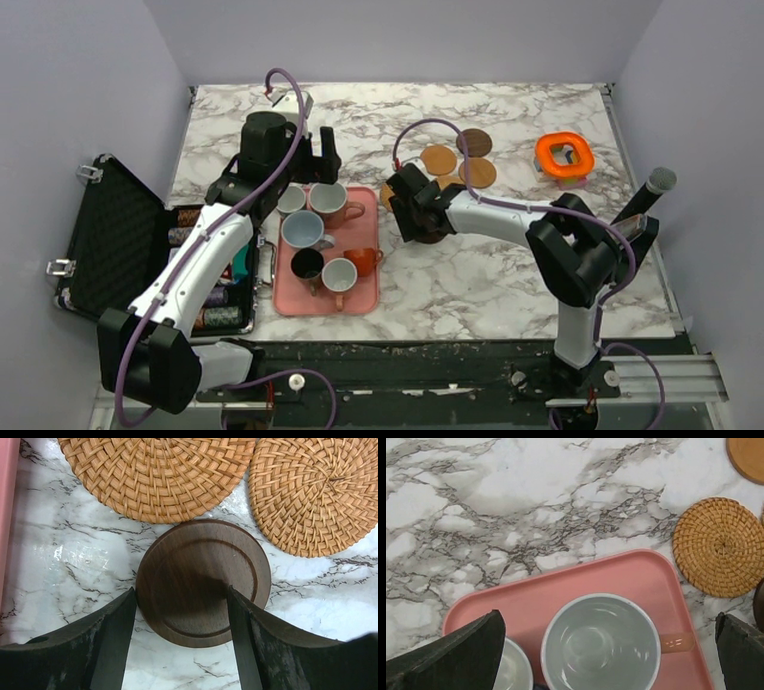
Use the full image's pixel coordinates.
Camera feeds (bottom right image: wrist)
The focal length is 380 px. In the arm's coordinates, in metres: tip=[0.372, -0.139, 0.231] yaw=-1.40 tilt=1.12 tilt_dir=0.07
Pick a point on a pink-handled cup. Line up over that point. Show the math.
Pink-handled cup: pixel (600, 653)
Going straight down, the gripper lands at: (579, 646)
Gap right in the picture ≈ 0.018 m
Gap up in the picture ≈ -0.005 m
Picture right, in the arm's axes = (cos(yaw), sin(yaw)) = (cos(-1.40), sin(-1.40)) = (0.170, -0.985)
Picture up, in the arm's axes = (-sin(yaw), cos(yaw)) = (0.985, 0.170)
Move = gap right × picture right + gap up × picture up = 0.018 × (0.170, -0.985) + (-0.005) × (0.985, 0.170) = (-0.002, -0.019) m
Target = tip + move = (0.372, -0.139) + (-0.002, -0.019) = (0.370, -0.158) m
Distance to move = √((-0.002)² + (-0.019)²) = 0.019 m
Lined up before moving (within 0.02 m)? 0.019 < 0.02, so yes
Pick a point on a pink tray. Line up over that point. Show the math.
Pink tray: pixel (632, 571)
Going straight down, the gripper lands at: (579, 646)
Gap right in the picture ≈ 0.054 m
Gap up in the picture ≈ 0.075 m
Picture right, in the arm's axes = (cos(yaw), sin(yaw)) = (cos(-1.40), sin(-1.40)) = (0.170, -0.985)
Picture up, in the arm's axes = (-sin(yaw), cos(yaw)) = (0.985, 0.170)
Move = gap right × picture right + gap up × picture up = 0.054 × (0.170, -0.985) + 0.075 × (0.985, 0.170) = (0.083, -0.040) m
Target = tip + move = (0.372, -0.139) + (0.083, -0.040) = (0.455, -0.179) m
Distance to move = √(0.083² + (-0.040)²) = 0.092 m
Lined up before moving (within 0.02 m)? 0.092 ≥ 0.02, so no
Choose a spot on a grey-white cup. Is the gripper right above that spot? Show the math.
Grey-white cup: pixel (510, 686)
Going straight down, the gripper lands at: (579, 646)
Gap right in the picture ≈ -0.051 m
Gap up in the picture ≈ -0.031 m
Picture right, in the arm's axes = (cos(yaw), sin(yaw)) = (cos(-1.40), sin(-1.40)) = (0.170, -0.985)
Picture up, in the arm's axes = (-sin(yaw), cos(yaw)) = (0.985, 0.170)
Move = gap right × picture right + gap up × picture up = -0.051 × (0.170, -0.985) + (-0.031) × (0.985, 0.170) = (-0.039, 0.045) m
Target = tip + move = (0.372, -0.139) + (-0.039, 0.045) = (0.333, -0.094) m
Distance to move = √((-0.039)² + 0.045²) = 0.060 m
Lined up (within 0.02 m)? 0.060 ≥ 0.02, so no
